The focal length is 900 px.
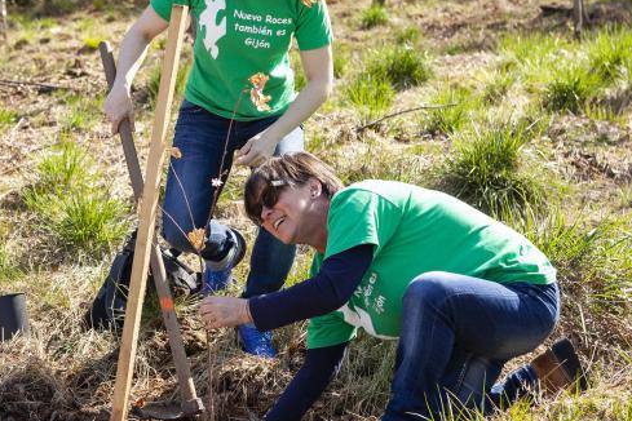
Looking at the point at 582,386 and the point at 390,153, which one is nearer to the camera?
the point at 582,386

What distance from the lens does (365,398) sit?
11.1 feet

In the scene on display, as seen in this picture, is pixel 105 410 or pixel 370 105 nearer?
pixel 105 410

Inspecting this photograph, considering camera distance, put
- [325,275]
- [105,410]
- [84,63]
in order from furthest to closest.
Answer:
[84,63], [105,410], [325,275]

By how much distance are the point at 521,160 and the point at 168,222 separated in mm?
2025

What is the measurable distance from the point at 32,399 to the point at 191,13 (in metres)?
1.64

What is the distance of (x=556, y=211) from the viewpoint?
4.18 metres

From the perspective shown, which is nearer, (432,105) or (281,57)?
(281,57)

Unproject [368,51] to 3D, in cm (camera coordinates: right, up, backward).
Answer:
(45, 138, -774)

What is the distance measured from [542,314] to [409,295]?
0.42m

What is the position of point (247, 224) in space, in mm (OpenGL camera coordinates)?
(-366, -72, -4770)

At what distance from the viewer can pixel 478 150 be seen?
465 centimetres

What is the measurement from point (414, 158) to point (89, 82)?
140 inches

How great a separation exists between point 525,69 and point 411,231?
3.89 m

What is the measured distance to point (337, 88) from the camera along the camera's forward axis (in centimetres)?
664

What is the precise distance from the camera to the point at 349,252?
2650 mm

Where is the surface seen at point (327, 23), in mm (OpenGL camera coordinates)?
(45, 719, -3439)

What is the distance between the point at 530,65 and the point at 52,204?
353 cm

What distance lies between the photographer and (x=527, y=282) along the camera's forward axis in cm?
283

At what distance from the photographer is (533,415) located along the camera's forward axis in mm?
3000

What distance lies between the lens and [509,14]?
31.7 feet

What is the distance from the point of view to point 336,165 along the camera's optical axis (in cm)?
524

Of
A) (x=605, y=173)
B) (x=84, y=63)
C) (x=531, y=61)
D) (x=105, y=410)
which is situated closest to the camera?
(x=105, y=410)
